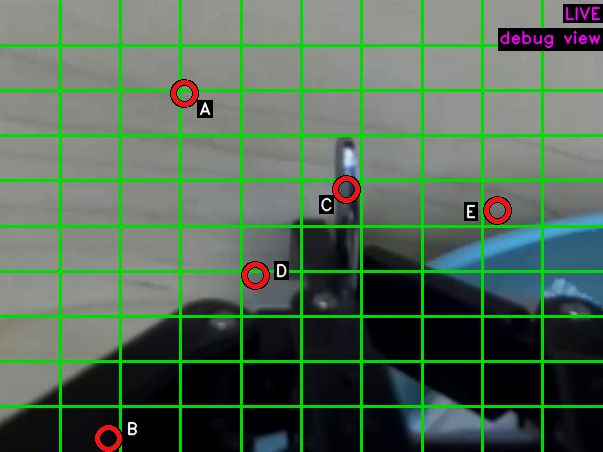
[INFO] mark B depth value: 92 millimeters
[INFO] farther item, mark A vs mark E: mark E
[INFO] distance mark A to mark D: 50 millimeters
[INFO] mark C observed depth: 161 millimeters
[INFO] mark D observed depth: 178 millimeters
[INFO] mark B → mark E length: 134 millimeters
